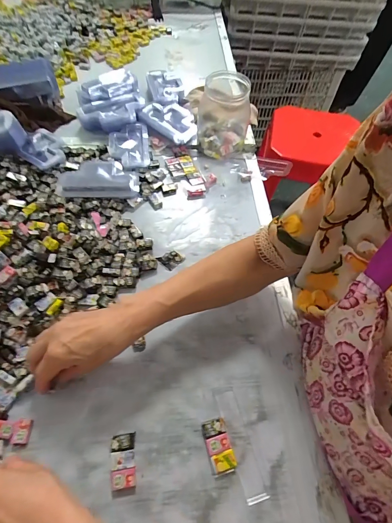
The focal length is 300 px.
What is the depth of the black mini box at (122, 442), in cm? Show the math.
Endpoints: (110, 444), (135, 440)
Real span ≈ 2.9 cm
Apparent span = √((135 - 110)² + (444 - 440)²) = 25 px
Depth = focal length · real span / apparent span = 300 · 2.9 / 25 = 34.8 cm
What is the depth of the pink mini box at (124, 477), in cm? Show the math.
Endpoints: (110, 478), (136, 479)
Real span ≈ 2.8 cm
Apparent span = √((136 - 110)² + (479 - 478)²) = 26 px
Depth = focal length · real span / apparent span = 300 · 2.8 / 26 = 32.3 cm
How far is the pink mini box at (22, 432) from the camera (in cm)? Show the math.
Endpoints: (24, 419), (18, 446)
Real span ≈ 3.2 cm
Apparent span = √((24 - 18)² + (446 - 419)²) = 28 px
Depth = focal length · real span / apparent span = 300 · 3.2 / 28 = 34.3 cm
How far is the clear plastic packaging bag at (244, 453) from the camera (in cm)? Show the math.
Endpoints: (220, 388), (259, 503)
Real span ≈ 14.4 cm
Apparent span = √((259 - 220)² + (503 - 388)²) = 121 px
Depth = focal length · real span / apparent span = 300 · 14.4 / 121 = 35.7 cm
